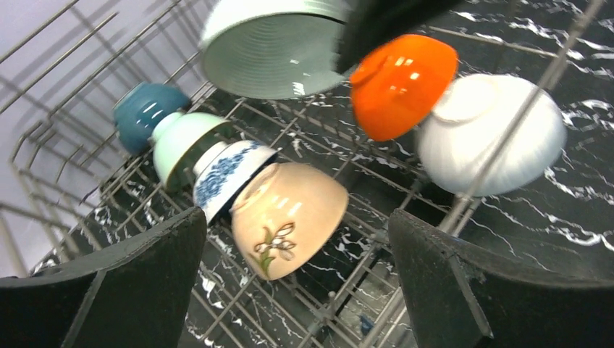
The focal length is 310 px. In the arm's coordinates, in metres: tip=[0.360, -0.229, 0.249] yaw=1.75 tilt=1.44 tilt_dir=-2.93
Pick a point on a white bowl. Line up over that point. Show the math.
White bowl: pixel (478, 105)
Going straight down, the gripper lands at: (347, 302)
Gap right in the image ≈ 0.130 m
Gap up in the image ≈ 0.119 m
Image right, in the arm's axes = (cos(yaw), sin(yaw)) = (cos(1.75), sin(1.75)) = (-0.178, 0.984)
Image up, in the arm's axes = (-sin(yaw), cos(yaw)) = (-0.984, -0.178)
Move = gap right × image right + gap up × image up = 0.130 × (-0.178, 0.984) + 0.119 × (-0.984, -0.178) = (-0.140, 0.107) m
Target = tip + move = (0.360, -0.229) + (-0.140, 0.107) = (0.220, -0.122) m
Distance to move = √((-0.140)² + 0.107²) = 0.176 m
Lined up already (within 0.02 m)? 0.176 ≥ 0.02, so no
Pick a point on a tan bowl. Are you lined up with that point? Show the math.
Tan bowl: pixel (290, 204)
Going straight down, the gripper lands at: (347, 302)
Gap right in the image ≈ -0.027 m
Gap up in the image ≈ 0.052 m
Image right, in the arm's axes = (cos(yaw), sin(yaw)) = (cos(1.75), sin(1.75)) = (-0.178, 0.984)
Image up, in the arm's axes = (-sin(yaw), cos(yaw)) = (-0.984, -0.178)
Move = gap right × image right + gap up × image up = -0.027 × (-0.178, 0.984) + 0.052 × (-0.984, -0.178) = (-0.046, -0.036) m
Target = tip + move = (0.360, -0.229) + (-0.046, -0.036) = (0.314, -0.265) m
Distance to move = √((-0.046)² + (-0.036)²) = 0.058 m
Lined up (within 0.02 m)? 0.058 ≥ 0.02, so no
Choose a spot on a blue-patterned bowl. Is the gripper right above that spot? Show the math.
Blue-patterned bowl: pixel (231, 163)
Going straight down, the gripper lands at: (347, 302)
Gap right in the image ≈ -0.097 m
Gap up in the image ≈ 0.116 m
Image right, in the arm's axes = (cos(yaw), sin(yaw)) = (cos(1.75), sin(1.75)) = (-0.178, 0.984)
Image up, in the arm's axes = (-sin(yaw), cos(yaw)) = (-0.984, -0.178)
Move = gap right × image right + gap up × image up = -0.097 × (-0.178, 0.984) + 0.116 × (-0.984, -0.178) = (-0.097, -0.116) m
Target = tip + move = (0.360, -0.229) + (-0.097, -0.116) = (0.263, -0.345) m
Distance to move = √((-0.097)² + (-0.116)²) = 0.151 m
Lined up (within 0.02 m)? 0.151 ≥ 0.02, so no
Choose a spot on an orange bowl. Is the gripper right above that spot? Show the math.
Orange bowl: pixel (402, 77)
Going straight down, the gripper lands at: (347, 302)
Gap right in the image ≈ 0.077 m
Gap up in the image ≈ 0.161 m
Image right, in the arm's axes = (cos(yaw), sin(yaw)) = (cos(1.75), sin(1.75)) = (-0.178, 0.984)
Image up, in the arm's axes = (-sin(yaw), cos(yaw)) = (-0.984, -0.178)
Move = gap right × image right + gap up × image up = 0.077 × (-0.178, 0.984) + 0.161 × (-0.984, -0.178) = (-0.172, 0.047) m
Target = tip + move = (0.360, -0.229) + (-0.172, 0.047) = (0.188, -0.182) m
Distance to move = √((-0.172)² + 0.047²) = 0.178 m
Lined up (within 0.02 m)? 0.178 ≥ 0.02, so no
